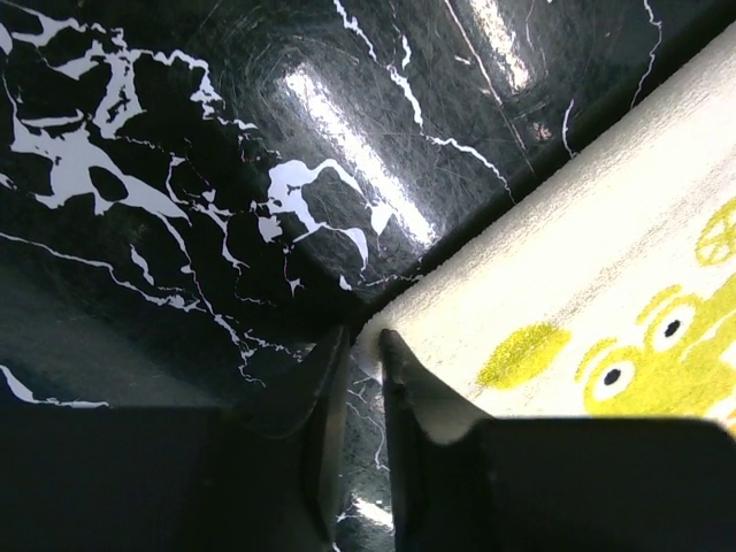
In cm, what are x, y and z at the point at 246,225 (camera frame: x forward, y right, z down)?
(12.6, -3.5, -1.5)

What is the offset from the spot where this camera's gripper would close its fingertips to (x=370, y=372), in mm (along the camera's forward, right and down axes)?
(14, 2, 14)

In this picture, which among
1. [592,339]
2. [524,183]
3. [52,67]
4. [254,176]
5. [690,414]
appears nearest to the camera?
[52,67]

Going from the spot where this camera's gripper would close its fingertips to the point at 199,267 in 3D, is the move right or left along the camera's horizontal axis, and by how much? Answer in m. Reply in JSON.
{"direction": "left", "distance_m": 0.046}

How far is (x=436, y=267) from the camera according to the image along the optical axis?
154mm

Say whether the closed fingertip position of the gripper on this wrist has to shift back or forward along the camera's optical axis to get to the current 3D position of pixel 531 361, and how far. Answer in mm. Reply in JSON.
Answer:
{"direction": "forward", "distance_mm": 32}

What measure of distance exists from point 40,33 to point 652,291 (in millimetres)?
218

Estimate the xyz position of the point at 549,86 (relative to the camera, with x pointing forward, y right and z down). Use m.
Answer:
(0.138, 0.056, -0.060)

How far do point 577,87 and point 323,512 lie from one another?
5.56 inches

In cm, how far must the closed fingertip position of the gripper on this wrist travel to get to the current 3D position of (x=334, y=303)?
1.6

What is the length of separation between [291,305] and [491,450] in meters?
0.114

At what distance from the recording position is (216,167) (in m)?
0.117

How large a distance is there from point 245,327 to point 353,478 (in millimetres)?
89

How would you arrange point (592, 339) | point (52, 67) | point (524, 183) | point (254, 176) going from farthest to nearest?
point (592, 339)
point (524, 183)
point (254, 176)
point (52, 67)

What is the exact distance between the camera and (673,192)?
166 millimetres

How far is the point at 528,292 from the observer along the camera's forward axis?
16.5cm

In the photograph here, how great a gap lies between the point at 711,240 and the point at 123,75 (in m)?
0.218

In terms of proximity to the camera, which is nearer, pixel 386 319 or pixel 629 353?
pixel 386 319

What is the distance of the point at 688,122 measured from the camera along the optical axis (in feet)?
0.506

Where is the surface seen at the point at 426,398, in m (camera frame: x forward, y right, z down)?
(0.086, 0.011, 0.023)

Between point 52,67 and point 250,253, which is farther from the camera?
point 250,253

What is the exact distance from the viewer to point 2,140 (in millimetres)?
100

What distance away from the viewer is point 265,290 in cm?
13.7

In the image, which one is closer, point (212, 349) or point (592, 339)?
point (212, 349)

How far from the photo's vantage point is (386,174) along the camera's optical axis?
0.437 ft

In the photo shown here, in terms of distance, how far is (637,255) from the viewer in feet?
0.571

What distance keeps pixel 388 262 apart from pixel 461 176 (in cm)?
3.6
